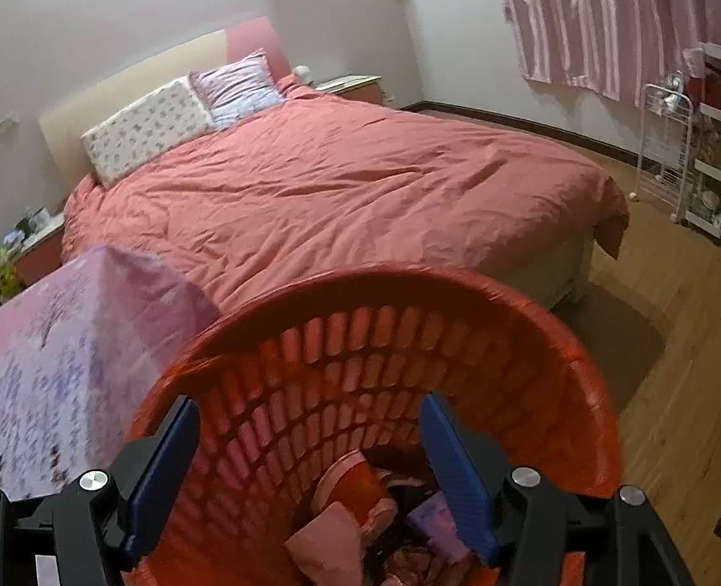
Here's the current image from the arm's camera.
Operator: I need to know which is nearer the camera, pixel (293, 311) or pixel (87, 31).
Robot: pixel (293, 311)
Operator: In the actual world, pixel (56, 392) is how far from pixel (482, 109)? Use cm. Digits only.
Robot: 282.3
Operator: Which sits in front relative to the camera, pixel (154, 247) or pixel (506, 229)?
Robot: pixel (506, 229)
